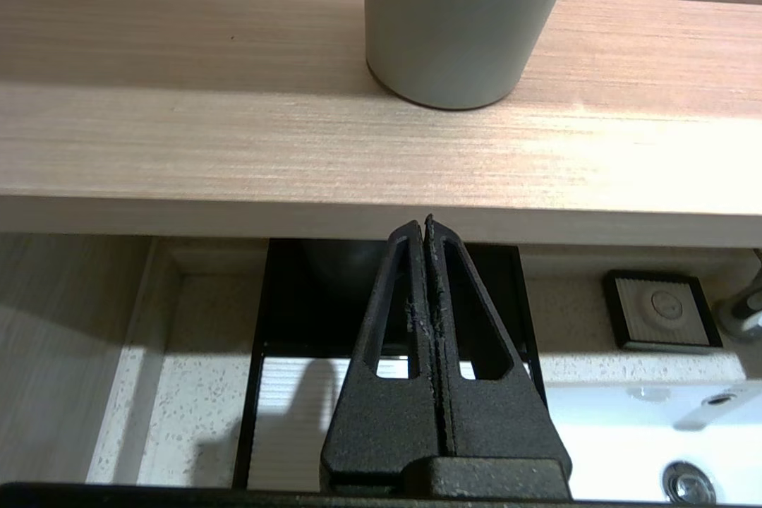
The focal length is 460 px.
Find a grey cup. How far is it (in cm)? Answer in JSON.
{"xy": [449, 46], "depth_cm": 15.1}
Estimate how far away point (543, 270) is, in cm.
46.5
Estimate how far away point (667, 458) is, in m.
0.538
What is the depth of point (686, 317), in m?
0.439
